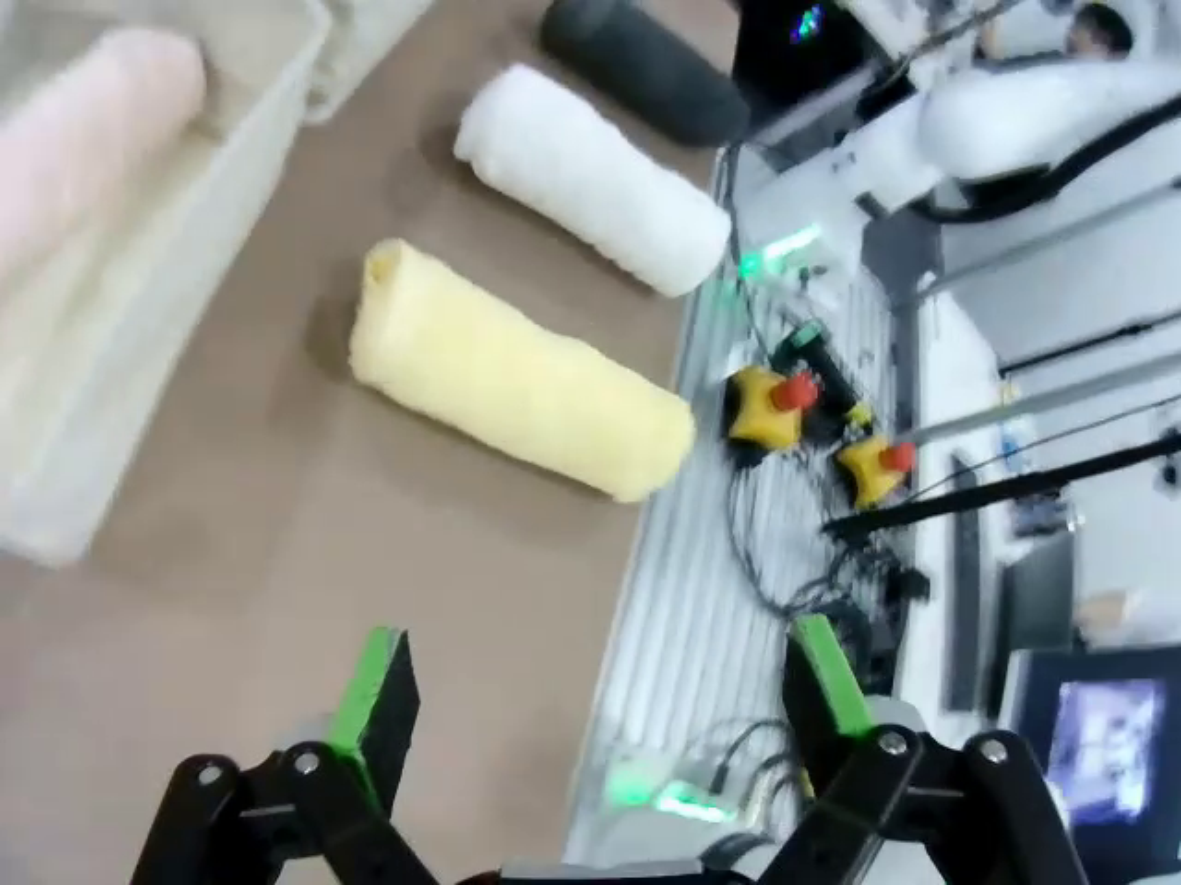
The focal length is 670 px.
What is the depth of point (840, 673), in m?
0.119
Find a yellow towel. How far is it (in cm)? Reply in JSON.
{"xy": [515, 373], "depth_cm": 35.9}
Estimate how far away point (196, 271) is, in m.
0.259
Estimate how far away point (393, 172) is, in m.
0.414
